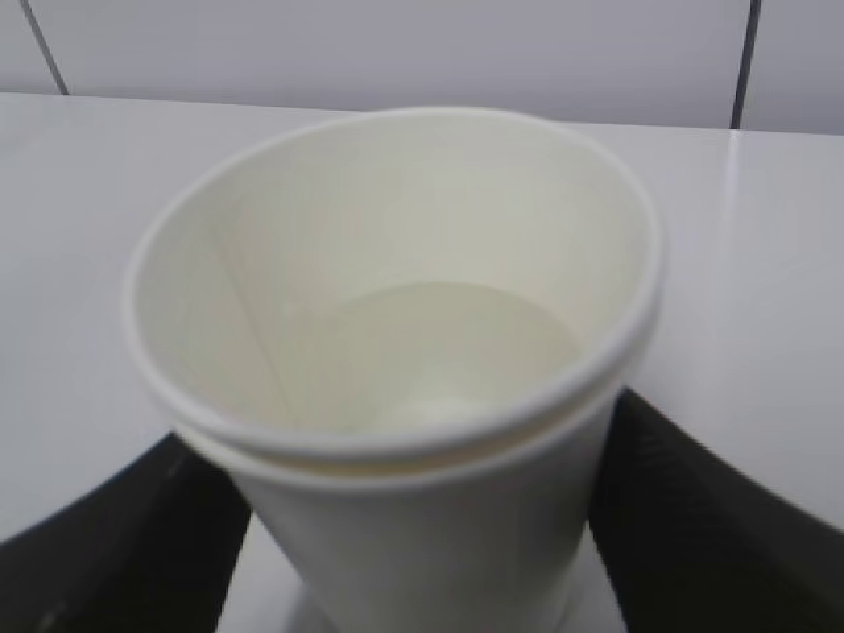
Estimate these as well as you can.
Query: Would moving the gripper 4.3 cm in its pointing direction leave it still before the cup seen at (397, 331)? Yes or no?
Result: No
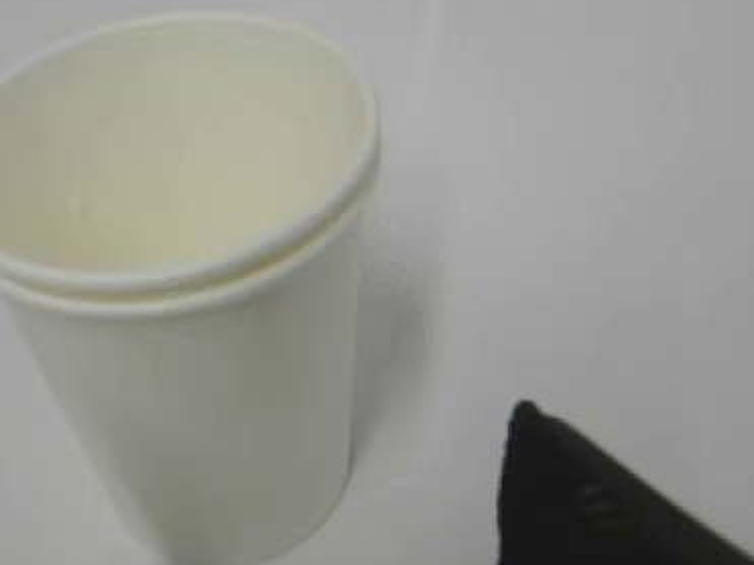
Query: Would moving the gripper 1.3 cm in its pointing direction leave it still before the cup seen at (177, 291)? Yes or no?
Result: Yes
